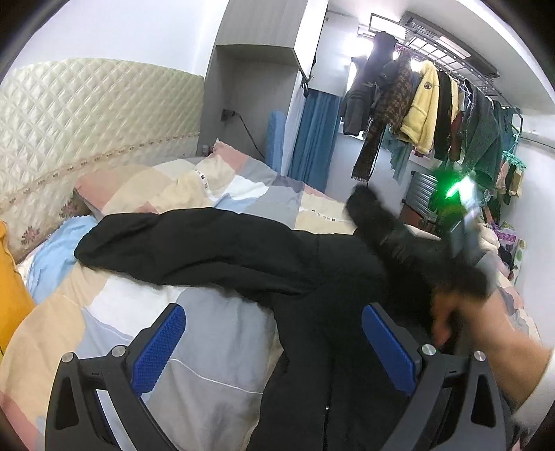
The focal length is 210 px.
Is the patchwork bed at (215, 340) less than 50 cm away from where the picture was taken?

Yes

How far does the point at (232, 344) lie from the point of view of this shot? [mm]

Somewhere near 264 mm.

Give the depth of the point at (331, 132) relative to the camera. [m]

Around 1.887 m.

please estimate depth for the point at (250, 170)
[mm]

The camera is 907 mm from the point at (250, 170).

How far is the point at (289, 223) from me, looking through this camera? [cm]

It's 62.5 cm away.

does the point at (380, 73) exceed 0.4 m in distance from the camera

Yes

